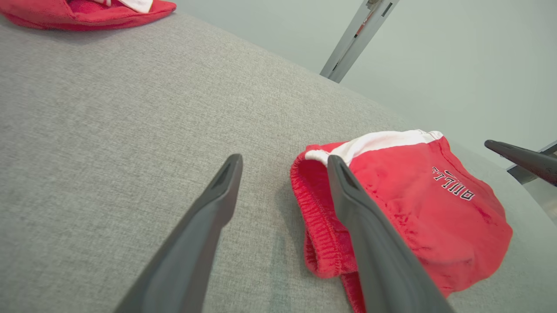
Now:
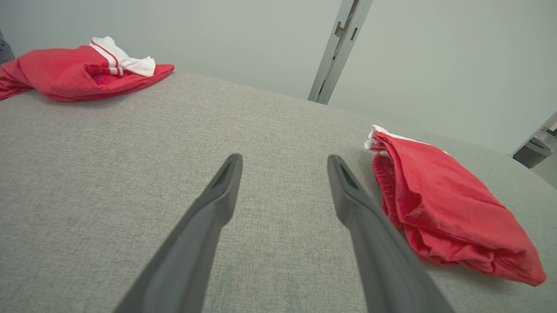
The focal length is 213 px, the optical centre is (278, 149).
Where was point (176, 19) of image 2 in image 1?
out of view
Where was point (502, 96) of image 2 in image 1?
[517, 110]
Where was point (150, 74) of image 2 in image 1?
[145, 10]
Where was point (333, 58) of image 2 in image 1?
[355, 36]
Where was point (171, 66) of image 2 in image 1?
[173, 5]
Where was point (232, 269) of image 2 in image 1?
[219, 284]
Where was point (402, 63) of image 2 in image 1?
[429, 54]
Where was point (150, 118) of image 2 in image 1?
[137, 67]
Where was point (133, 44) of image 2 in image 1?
out of view
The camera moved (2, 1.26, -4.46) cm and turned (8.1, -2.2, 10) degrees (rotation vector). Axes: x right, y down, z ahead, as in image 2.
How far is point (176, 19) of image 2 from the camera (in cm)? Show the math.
Same point in image 1: out of view, so can't triangulate
Estimated depth ~ 58.3 cm
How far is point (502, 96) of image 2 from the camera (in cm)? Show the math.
Same point in image 1: (517, 110)
Lens distortion: too large to triangulate
Estimated depth ~ 76.3 cm
